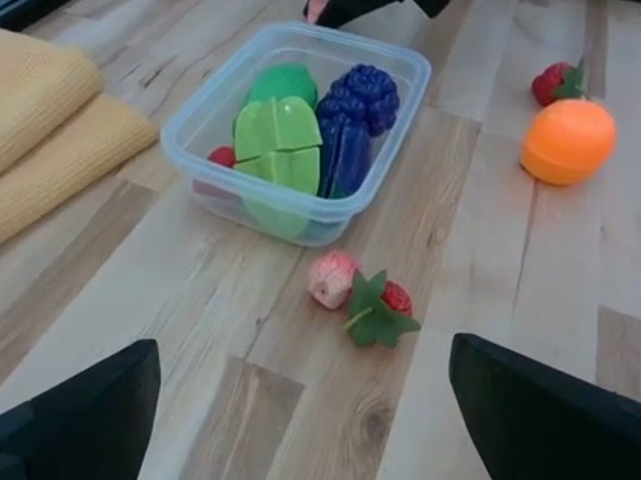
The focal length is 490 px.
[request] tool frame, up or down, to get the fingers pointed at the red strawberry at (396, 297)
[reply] Down.
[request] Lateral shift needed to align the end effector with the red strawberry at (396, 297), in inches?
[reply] 2.2 inches right.
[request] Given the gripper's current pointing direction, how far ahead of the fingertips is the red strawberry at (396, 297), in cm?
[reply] 12.3 centimeters.
